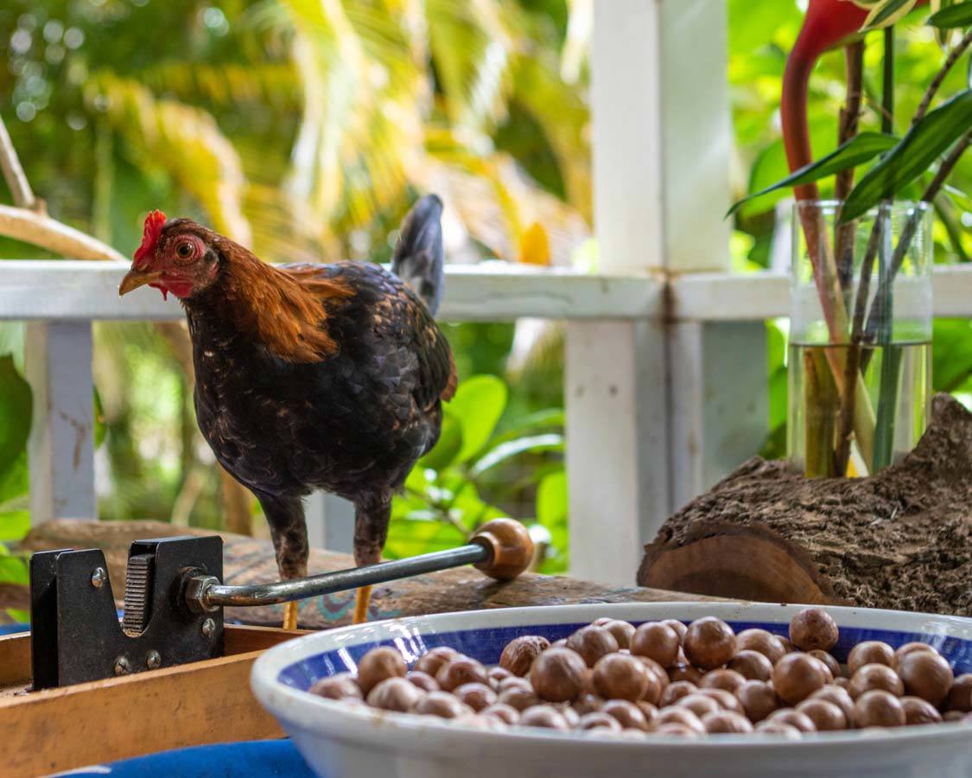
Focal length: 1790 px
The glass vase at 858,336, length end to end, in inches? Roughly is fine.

9

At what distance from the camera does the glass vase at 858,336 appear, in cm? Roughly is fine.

157

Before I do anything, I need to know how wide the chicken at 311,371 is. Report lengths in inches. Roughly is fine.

8

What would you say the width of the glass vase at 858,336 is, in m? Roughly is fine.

0.12

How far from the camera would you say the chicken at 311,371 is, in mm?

1357

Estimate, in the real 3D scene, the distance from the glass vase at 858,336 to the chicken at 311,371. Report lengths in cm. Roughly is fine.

51

